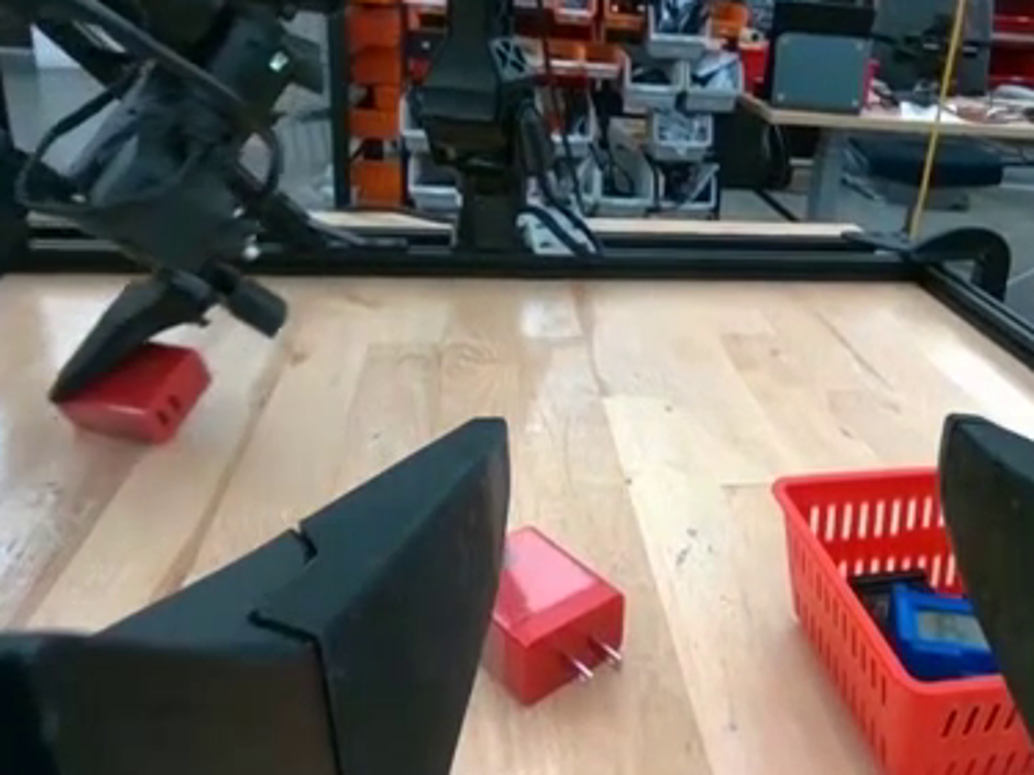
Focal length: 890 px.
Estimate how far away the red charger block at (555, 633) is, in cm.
30.9
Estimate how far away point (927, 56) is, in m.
2.652
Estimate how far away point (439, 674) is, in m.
0.080
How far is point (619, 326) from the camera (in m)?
0.645
